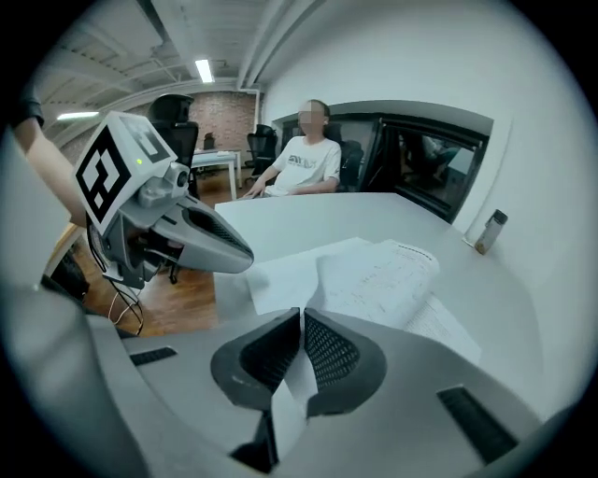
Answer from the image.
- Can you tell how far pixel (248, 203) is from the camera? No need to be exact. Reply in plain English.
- I'd estimate 41 cm.
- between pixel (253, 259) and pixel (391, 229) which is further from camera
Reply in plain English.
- It's pixel (391, 229).
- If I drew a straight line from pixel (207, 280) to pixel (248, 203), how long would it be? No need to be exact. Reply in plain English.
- Straight line: 93 cm.
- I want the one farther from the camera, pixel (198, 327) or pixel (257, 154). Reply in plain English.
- Pixel (257, 154) lies farther out.
